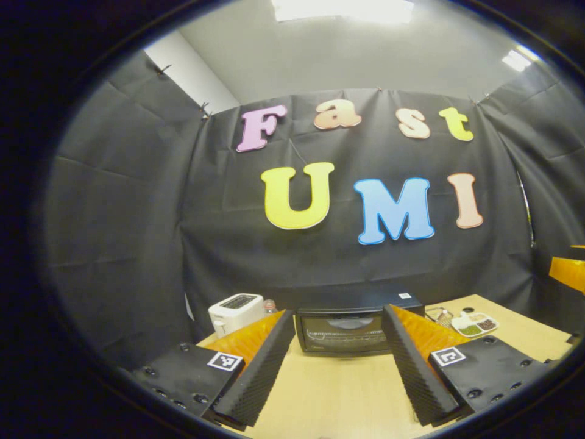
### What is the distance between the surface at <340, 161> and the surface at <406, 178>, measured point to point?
Close to 34.2 cm.

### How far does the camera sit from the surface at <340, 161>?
Somewhere near 90.5 cm.

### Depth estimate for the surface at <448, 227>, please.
Around 72.3 cm.

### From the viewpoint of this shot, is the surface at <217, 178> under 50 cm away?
No.

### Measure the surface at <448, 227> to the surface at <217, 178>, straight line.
Around 124.8 cm.

